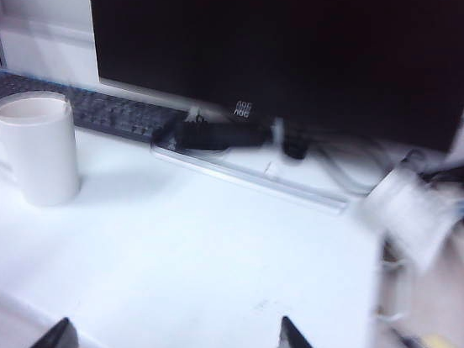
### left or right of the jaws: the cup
left

